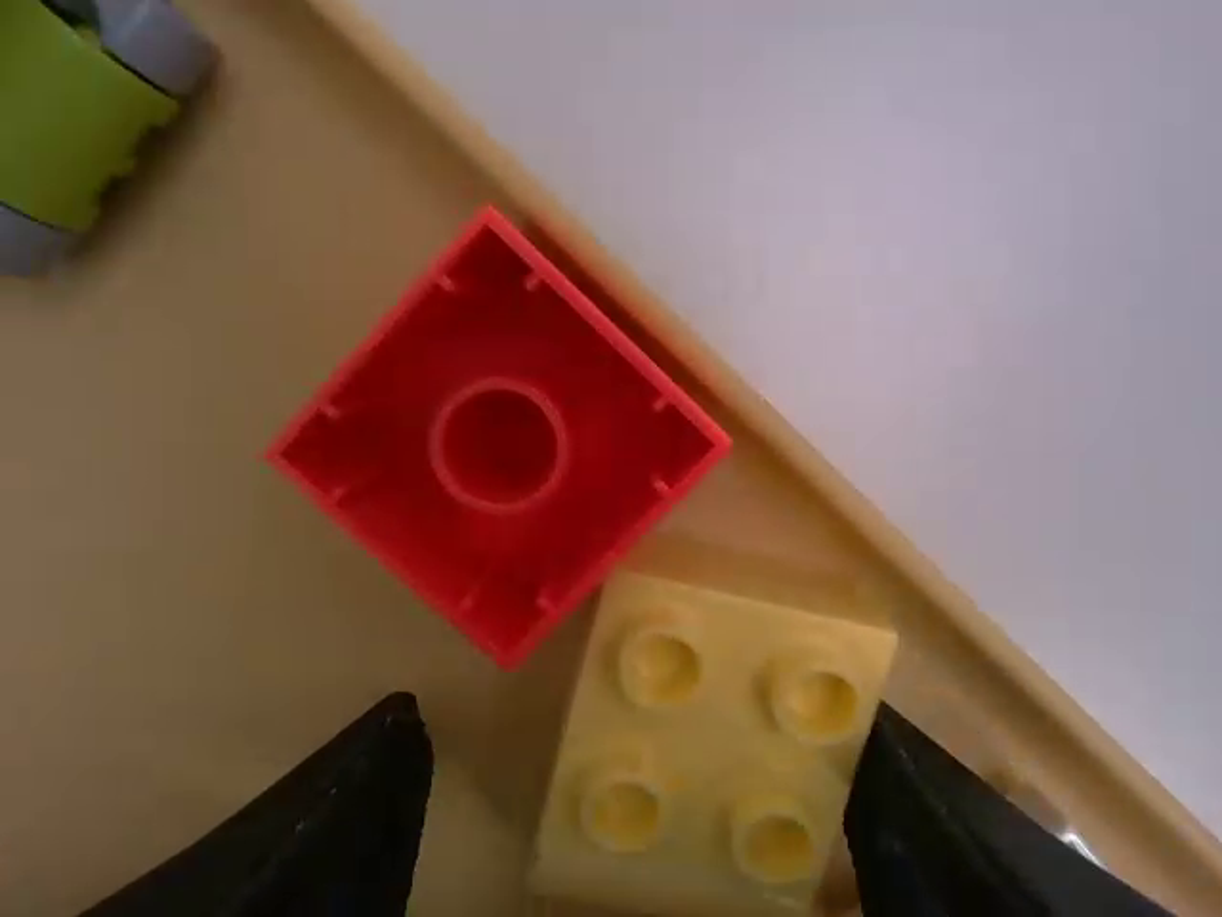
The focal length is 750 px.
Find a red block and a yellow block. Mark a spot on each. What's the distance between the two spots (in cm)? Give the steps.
Red block: pixel (499, 444), depth ≈ 7.7 cm
Yellow block: pixel (718, 746), depth ≈ 7.5 cm
Difference in the image plane ≈ 3.8 cm
Depth difference = 7.7 - 7.5 = 0.2 cm
Total distance = √(difference in the image plane² + depth difference²) = √(3.8² + 0.2²) = 3.8 cm
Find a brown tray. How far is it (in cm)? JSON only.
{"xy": [230, 574], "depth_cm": 9.6}
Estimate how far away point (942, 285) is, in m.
0.09
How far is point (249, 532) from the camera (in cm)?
9.5
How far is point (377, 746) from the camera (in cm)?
7.7
